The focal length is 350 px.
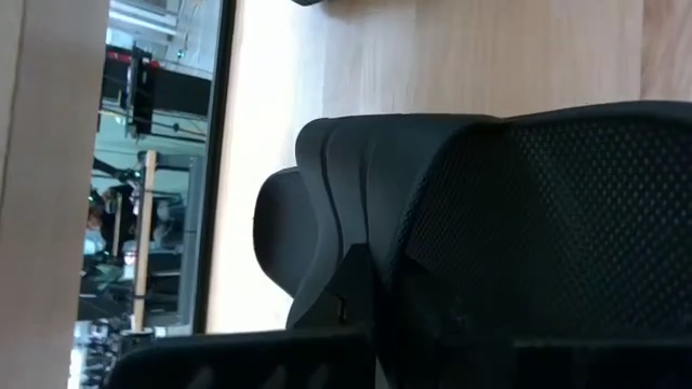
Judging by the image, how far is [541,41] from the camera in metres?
0.11

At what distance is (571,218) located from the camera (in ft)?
0.31

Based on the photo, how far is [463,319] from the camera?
0.06 metres

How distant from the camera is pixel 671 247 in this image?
0.261 feet

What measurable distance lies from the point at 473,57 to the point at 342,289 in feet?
0.34

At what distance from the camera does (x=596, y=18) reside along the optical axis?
97 mm

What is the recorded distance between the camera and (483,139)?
107 mm

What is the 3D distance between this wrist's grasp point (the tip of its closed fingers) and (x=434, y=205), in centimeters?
2.4

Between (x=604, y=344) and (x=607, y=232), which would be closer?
(x=604, y=344)

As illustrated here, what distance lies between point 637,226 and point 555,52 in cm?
5.6

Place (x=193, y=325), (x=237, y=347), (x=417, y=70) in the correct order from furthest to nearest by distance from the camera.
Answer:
(x=193, y=325) → (x=417, y=70) → (x=237, y=347)

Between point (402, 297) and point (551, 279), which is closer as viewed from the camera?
point (402, 297)

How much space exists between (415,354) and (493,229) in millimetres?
53

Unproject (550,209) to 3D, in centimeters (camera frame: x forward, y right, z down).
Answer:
(9.9, 5.8, 0.3)

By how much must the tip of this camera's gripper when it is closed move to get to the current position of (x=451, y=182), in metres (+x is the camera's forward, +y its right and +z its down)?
(0.001, 0.022, -0.024)

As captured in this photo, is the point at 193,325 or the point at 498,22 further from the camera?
the point at 193,325

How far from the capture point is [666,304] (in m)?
0.08

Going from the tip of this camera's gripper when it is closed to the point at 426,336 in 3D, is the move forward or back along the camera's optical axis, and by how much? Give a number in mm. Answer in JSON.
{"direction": "back", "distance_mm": 44}

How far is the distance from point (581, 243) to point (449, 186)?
39mm

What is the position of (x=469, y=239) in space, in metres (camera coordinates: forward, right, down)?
(0.111, 0.038, 0.013)

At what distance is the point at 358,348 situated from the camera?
0.04 m

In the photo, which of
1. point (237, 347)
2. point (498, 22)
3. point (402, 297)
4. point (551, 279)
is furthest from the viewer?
point (498, 22)

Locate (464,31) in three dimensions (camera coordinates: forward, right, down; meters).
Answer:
(0.136, 0.045, -0.065)

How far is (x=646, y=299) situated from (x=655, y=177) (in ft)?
0.10

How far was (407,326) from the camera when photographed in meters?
0.08

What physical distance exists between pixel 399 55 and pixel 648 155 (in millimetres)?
115

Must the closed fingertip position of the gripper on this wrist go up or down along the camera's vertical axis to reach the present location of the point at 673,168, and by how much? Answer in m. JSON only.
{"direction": "up", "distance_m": 0.026}
